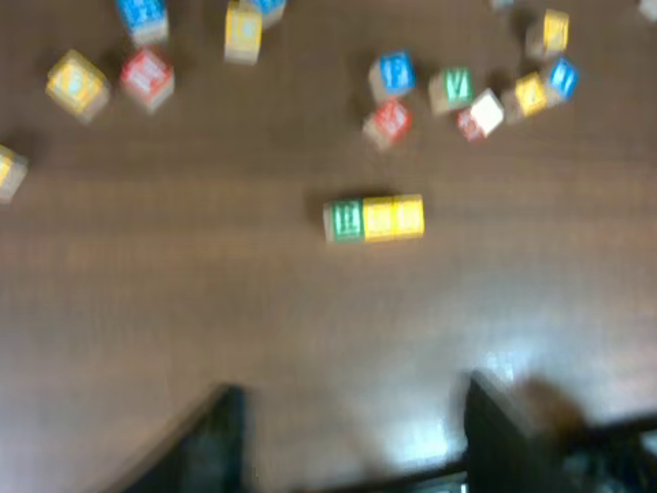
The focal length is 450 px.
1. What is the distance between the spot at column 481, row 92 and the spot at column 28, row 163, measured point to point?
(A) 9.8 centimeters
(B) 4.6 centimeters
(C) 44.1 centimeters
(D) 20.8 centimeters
C
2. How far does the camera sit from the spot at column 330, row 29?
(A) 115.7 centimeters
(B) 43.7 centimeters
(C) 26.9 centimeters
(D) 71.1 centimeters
B
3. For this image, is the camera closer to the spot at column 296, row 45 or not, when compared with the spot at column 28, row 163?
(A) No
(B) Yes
A
